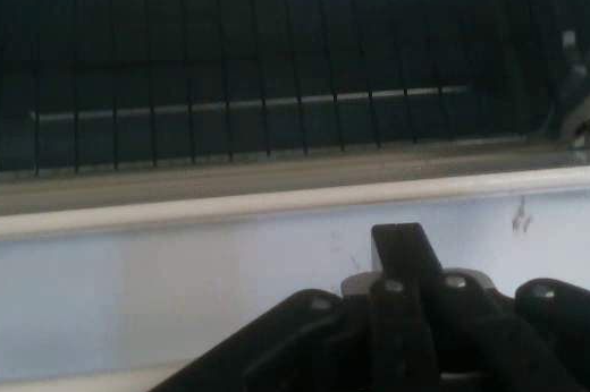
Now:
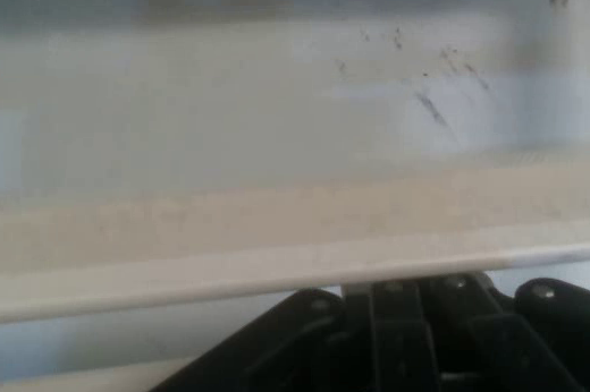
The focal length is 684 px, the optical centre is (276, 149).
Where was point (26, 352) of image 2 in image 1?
out of view
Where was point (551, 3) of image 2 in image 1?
[514, 229]
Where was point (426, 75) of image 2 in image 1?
hidden
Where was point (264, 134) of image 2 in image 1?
hidden
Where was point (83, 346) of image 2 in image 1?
out of view
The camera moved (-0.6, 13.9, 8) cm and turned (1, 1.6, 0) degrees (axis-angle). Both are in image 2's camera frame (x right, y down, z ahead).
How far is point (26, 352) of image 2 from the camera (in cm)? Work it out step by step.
Match in image 1: out of view, so can't triangulate
Depth: about 30.6 cm
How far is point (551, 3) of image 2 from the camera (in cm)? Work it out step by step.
Match in image 1: (514, 229)
Lens distortion: small
Corrected for the turn = (514, 229) rotated by (-1, -1.6, 0) degrees = (493, 240)
Shift in y = 240 - 3 = 237 px
Pixels from centre = 240 - 149 = 91 px
Depth = (focal length * move down - pixels from centre * move ahead) / shift = (684 * 13.9 - 91 * 8) / 237 = (9507.6 - 728) / 237 = 8779.6 / 237 = 37.0 cm
